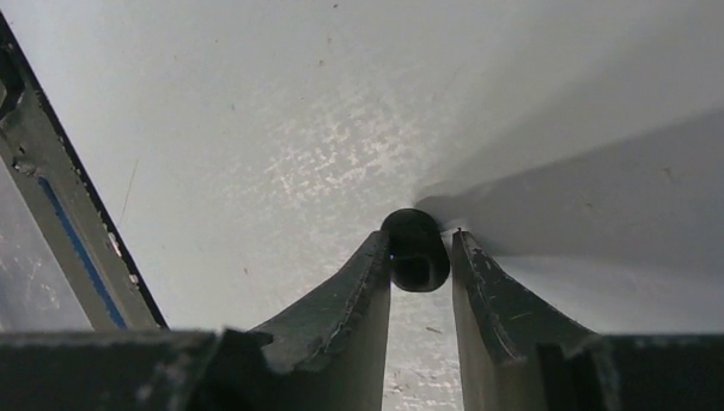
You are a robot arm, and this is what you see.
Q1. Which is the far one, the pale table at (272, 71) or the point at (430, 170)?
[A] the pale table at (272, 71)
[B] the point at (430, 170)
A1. A

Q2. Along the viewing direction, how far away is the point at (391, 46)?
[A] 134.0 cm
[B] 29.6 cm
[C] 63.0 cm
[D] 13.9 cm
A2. D

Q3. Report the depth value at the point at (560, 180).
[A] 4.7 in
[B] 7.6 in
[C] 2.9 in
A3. A

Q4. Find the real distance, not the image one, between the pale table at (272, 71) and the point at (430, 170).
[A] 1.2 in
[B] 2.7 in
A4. B

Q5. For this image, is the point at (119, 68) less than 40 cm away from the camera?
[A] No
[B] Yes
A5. B

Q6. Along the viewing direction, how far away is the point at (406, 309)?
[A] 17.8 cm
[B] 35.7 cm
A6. A

